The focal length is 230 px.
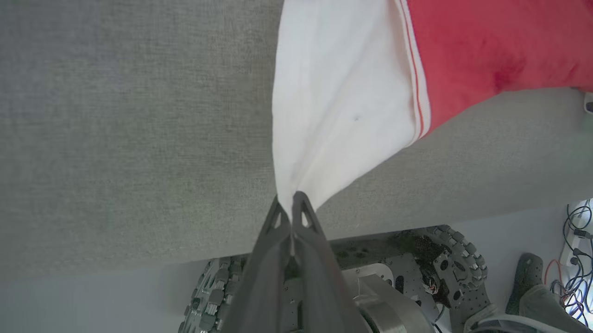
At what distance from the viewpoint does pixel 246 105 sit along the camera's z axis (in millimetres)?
148

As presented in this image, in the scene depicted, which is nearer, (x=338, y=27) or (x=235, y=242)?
(x=338, y=27)

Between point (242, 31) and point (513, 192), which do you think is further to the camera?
point (513, 192)

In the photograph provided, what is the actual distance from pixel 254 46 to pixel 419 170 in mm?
158

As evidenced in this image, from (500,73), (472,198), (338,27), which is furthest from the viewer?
(472,198)

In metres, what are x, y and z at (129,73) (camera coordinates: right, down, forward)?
(-0.098, -0.051, 0.132)

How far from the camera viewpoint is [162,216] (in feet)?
0.505

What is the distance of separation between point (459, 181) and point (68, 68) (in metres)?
0.296

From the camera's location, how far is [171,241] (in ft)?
0.523

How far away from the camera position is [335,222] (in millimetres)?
184

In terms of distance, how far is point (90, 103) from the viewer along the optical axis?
13.1 centimetres

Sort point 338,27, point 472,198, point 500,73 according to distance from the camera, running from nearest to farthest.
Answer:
point 338,27 < point 500,73 < point 472,198

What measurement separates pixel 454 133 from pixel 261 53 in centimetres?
16.5

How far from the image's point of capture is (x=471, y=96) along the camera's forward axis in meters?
0.166

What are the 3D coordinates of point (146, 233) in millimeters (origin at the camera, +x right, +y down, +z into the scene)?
(-102, 51, 154)

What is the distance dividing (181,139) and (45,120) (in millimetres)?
79

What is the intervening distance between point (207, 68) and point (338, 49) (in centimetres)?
8.0

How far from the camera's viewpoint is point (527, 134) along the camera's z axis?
0.205 metres

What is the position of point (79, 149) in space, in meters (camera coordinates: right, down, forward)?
(-0.131, -0.006, 0.134)

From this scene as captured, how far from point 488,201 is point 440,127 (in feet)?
0.347

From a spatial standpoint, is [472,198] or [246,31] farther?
[472,198]

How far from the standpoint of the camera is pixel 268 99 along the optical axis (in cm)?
15.0

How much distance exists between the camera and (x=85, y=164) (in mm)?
137
